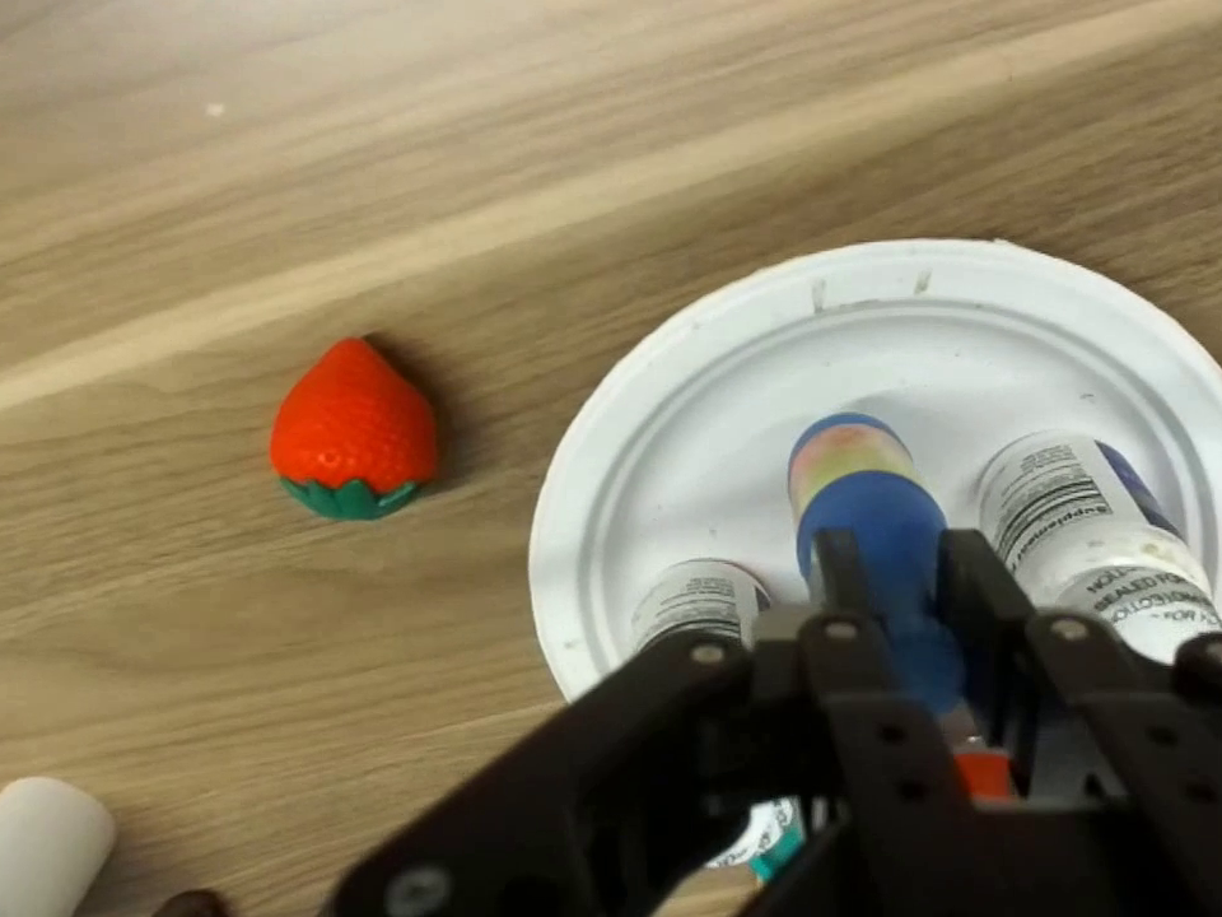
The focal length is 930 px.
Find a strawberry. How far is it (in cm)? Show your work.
Pixel: (353, 431)
Edge pixels: (295, 383), (410, 498)
Size in pixels = √((410 - 295)² + (498 - 383)²) = 163 px
True size ≈ 4.3 cm
Distance = focal length · true size / size in pixels = 930 · 4.3 / 163 = 24.5 cm
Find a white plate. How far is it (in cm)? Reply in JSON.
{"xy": [969, 339], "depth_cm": 25.6}
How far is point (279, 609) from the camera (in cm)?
31.4
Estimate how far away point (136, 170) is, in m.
0.251
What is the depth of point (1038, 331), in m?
0.248
